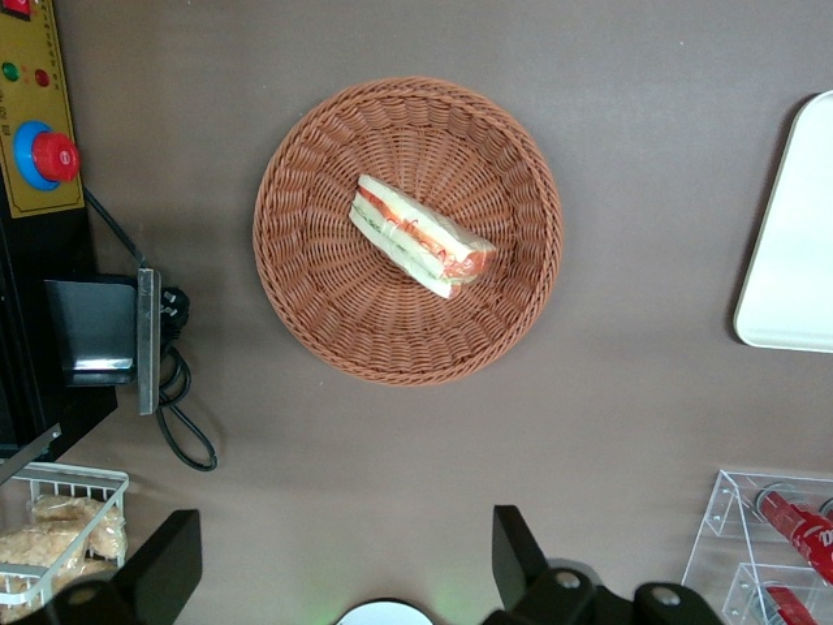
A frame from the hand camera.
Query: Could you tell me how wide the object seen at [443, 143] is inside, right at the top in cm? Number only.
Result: 27.4
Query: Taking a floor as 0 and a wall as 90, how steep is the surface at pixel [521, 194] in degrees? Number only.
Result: 61
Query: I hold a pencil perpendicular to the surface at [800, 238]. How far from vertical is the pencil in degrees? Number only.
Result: 1
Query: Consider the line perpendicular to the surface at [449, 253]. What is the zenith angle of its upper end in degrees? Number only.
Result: 33
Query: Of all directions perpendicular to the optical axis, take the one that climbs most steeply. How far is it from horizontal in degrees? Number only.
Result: 18
